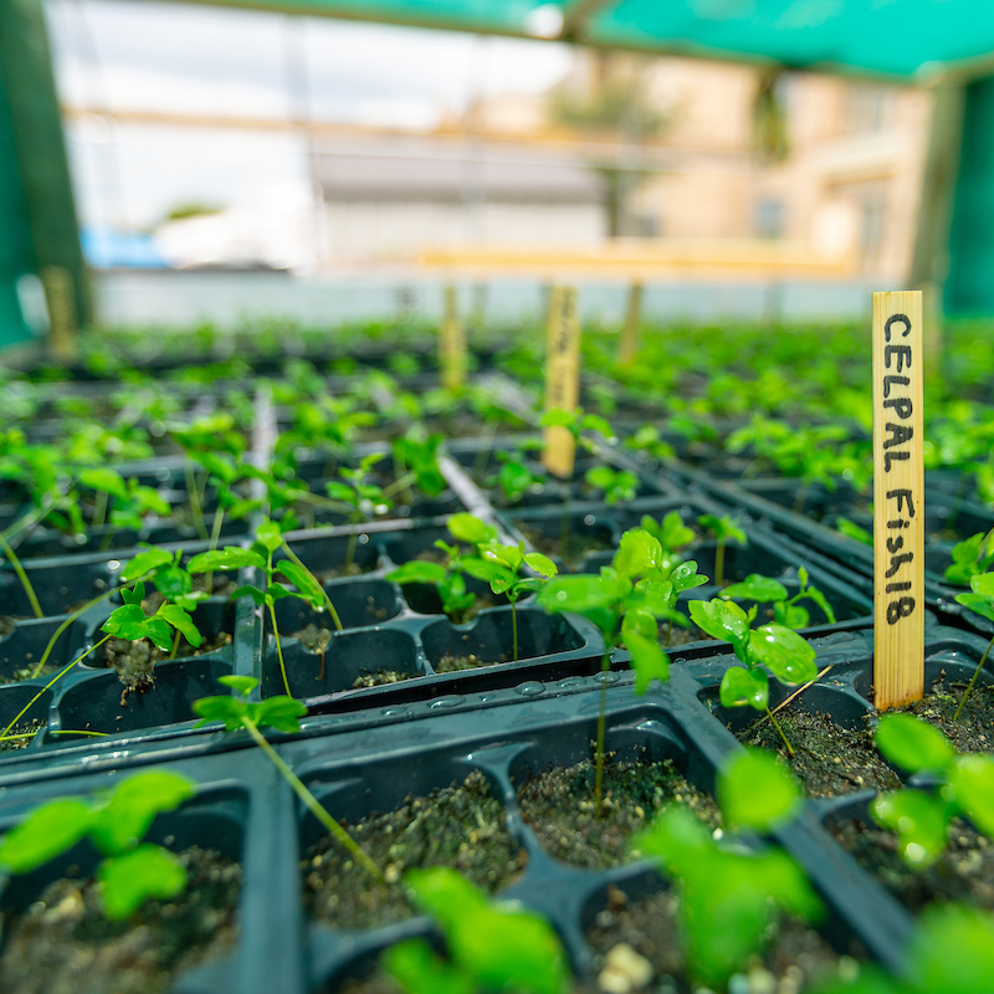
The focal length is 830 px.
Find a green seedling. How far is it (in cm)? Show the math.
Position in the image: (625, 614)
Opposite edges: (598, 815), (638, 529)
Apparent size = sqrt((638 - 598)^2 + (815 - 529)^2) = 289 px
Physical size ≈ 7.2 cm
Distance = focal length * physical size / apparent size = 830 * 7.2 / 289 = 20.7 cm
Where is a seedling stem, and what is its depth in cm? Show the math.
Position in the image: (311, 799)
Opposite edges: (241, 720), (380, 879)
Apparent size = sqrt((380 - 241)^2 + (879 - 720)^2) = 211 px
Physical size ≈ 5.1 cm
Distance = focal length * physical size / apparent size = 830 * 5.1 / 211 = 20.1 cm
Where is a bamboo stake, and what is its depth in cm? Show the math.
Position in the image: (898, 496)
Opposite edges: (898, 705), (902, 291)
Apparent size = sqrt((902 - 898)^2 + (705 - 291)^2) = 414 px
Physical size ≈ 12.1 cm
Distance = focal length * physical size / apparent size = 830 * 12.1 / 414 = 24.3 cm
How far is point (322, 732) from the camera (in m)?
0.227
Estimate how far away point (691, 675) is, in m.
0.252
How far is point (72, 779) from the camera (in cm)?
21.3
